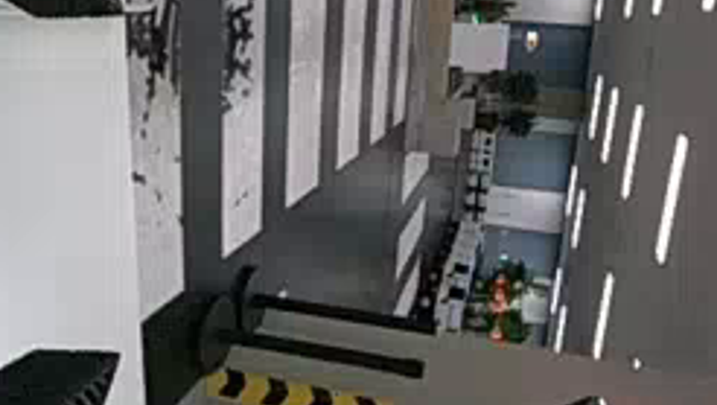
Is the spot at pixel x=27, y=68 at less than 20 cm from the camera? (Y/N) N
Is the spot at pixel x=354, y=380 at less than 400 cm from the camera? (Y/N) Y
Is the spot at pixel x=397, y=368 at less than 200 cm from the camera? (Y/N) N
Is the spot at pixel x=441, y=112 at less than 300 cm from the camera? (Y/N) N
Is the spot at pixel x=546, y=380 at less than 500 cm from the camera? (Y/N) Y
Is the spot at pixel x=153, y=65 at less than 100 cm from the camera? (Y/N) N
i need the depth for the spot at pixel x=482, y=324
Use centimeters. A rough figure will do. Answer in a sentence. Relative to the camera, the spot at pixel x=482, y=324 sits at a depth of 1083 cm.
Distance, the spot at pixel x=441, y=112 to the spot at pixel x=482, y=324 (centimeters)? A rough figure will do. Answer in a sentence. Measured in 3D, the distance from the spot at pixel x=441, y=112 to the spot at pixel x=482, y=324 is 483 cm.
